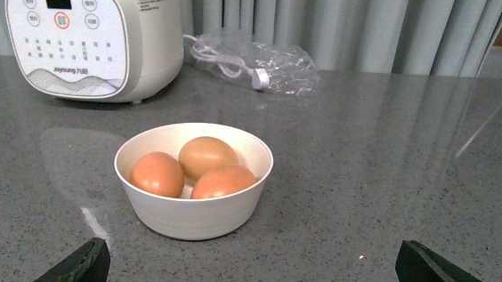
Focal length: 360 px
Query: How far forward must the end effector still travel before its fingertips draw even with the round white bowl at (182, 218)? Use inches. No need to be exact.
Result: Roughly 4 in.
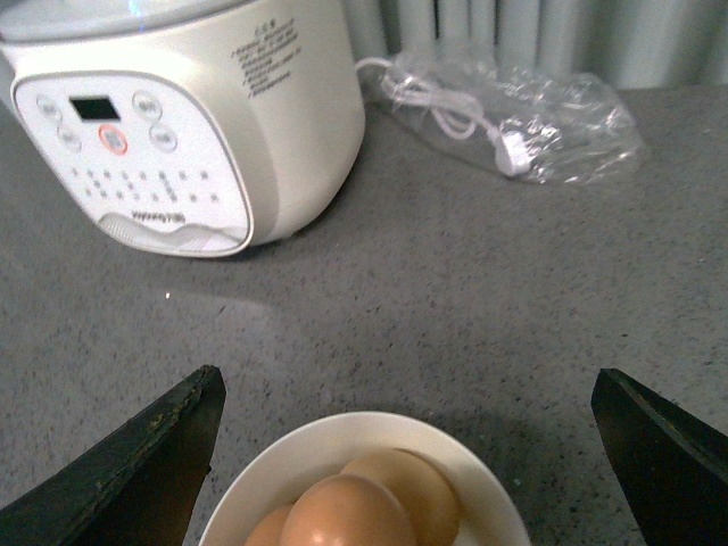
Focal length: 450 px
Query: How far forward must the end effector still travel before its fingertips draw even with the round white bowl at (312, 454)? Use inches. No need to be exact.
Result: Roughly 2 in.
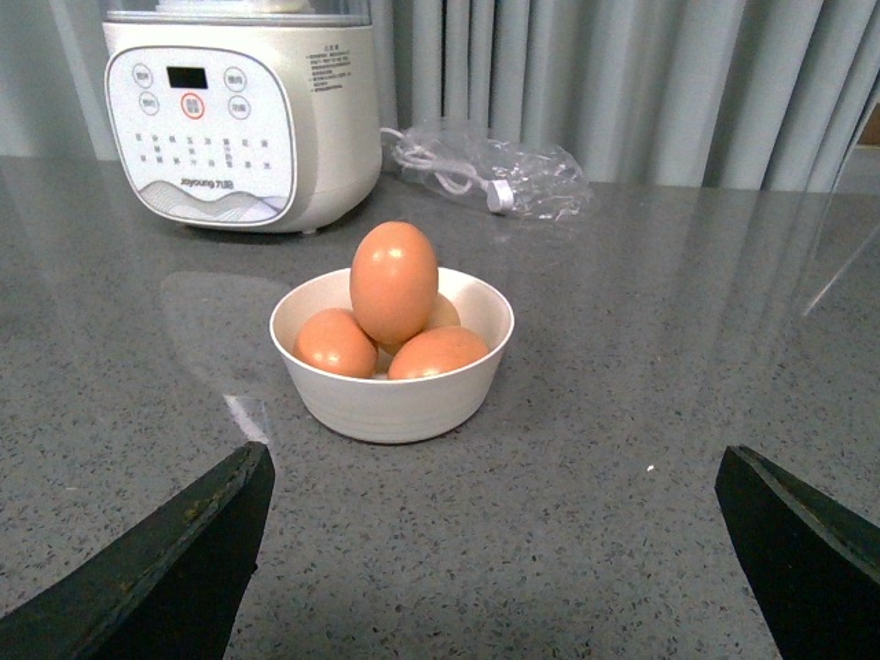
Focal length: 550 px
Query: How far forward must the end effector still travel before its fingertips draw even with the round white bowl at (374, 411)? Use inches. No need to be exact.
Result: Roughly 4 in.
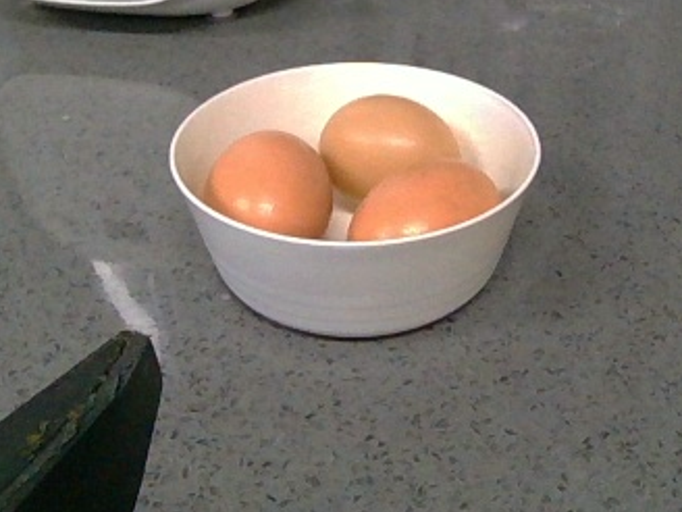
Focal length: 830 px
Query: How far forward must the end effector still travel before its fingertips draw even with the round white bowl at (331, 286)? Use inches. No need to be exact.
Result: Roughly 4 in.
